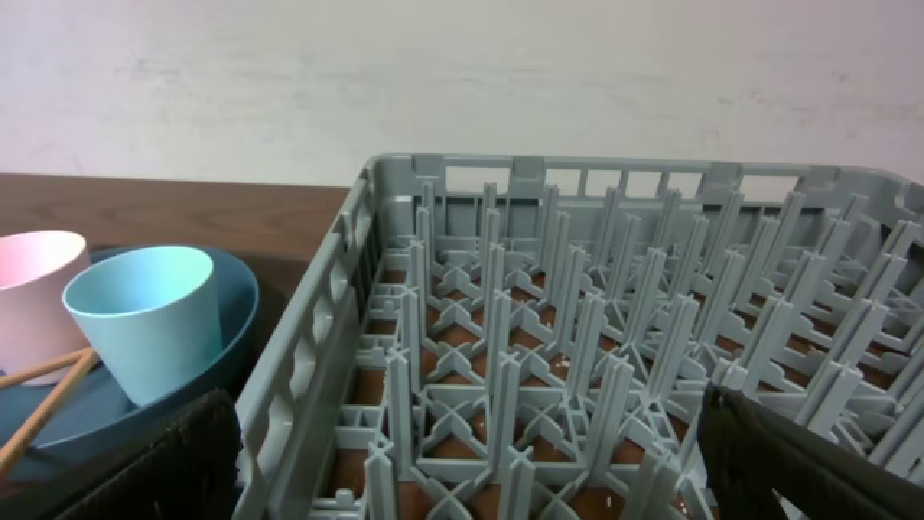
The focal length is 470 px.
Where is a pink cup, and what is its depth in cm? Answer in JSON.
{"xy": [44, 254], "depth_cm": 30.9}
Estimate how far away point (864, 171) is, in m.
0.42
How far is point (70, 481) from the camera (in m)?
0.06
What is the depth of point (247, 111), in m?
0.57
